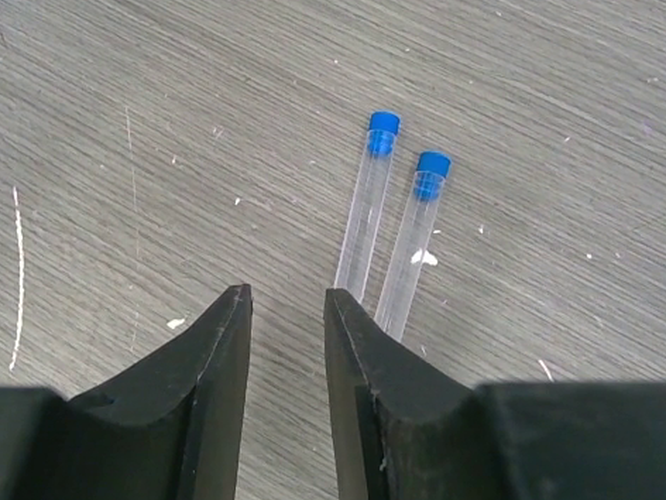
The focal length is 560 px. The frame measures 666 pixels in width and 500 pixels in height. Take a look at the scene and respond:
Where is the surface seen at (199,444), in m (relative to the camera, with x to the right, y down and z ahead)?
(-0.017, 0.025, 0.070)

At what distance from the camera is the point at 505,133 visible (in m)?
0.245

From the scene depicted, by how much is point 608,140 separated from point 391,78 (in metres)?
0.097

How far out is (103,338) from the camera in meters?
0.227

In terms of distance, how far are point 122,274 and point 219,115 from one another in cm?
8.2

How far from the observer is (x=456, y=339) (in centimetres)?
22.8

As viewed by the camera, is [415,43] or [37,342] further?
[415,43]

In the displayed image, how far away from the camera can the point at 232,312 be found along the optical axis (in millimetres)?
118

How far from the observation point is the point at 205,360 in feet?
0.301

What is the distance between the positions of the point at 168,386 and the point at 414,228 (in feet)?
0.539

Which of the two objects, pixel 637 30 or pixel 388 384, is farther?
pixel 637 30

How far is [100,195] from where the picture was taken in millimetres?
238

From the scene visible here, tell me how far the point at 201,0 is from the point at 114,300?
0.476 ft

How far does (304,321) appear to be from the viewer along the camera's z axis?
9.02 inches

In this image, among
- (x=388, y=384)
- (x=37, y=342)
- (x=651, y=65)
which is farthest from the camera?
(x=651, y=65)

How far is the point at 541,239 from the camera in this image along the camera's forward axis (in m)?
0.236

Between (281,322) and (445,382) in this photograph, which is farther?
(281,322)

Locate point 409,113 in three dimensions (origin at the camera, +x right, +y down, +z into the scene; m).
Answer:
(0.034, -0.060, 0.246)

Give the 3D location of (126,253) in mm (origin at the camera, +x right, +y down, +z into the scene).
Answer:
(-89, 2, 233)

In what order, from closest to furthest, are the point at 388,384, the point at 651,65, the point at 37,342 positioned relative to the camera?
the point at 388,384
the point at 37,342
the point at 651,65

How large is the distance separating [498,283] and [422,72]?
98mm

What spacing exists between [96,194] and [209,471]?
0.190 metres

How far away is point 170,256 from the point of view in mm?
233
